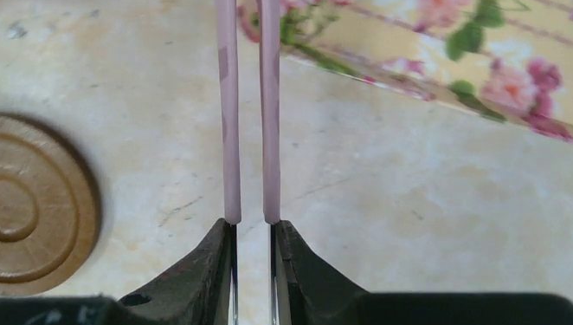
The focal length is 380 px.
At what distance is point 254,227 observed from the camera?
0.754 ft

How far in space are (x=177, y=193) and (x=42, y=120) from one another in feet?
0.283

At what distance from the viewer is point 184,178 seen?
219 millimetres

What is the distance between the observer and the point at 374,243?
0.238 metres

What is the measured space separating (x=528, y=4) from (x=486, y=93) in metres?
0.050

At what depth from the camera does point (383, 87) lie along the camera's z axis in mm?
201

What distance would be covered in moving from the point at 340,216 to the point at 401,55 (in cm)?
9.9

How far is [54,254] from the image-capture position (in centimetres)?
21.4

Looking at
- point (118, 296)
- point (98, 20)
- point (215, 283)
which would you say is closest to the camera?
point (215, 283)

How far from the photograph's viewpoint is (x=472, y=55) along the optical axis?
215mm

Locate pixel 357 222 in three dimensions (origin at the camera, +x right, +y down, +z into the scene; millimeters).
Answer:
(44, 37, 235)

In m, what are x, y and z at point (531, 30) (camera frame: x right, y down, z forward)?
(0.135, -0.073, 0.214)

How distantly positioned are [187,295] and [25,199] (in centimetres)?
18.8

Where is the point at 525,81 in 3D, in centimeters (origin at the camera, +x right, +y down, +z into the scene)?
(13.6, -4.6, 22.1)

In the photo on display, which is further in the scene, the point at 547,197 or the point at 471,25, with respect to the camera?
the point at 547,197

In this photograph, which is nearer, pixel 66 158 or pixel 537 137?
pixel 66 158

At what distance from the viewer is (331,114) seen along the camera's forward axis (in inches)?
8.62

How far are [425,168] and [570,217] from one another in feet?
0.343

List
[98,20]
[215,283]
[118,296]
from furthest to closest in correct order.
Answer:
[118,296]
[98,20]
[215,283]

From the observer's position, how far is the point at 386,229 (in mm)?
237

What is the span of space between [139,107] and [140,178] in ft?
0.138

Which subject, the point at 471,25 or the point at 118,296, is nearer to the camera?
the point at 471,25

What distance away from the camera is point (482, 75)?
0.716 ft
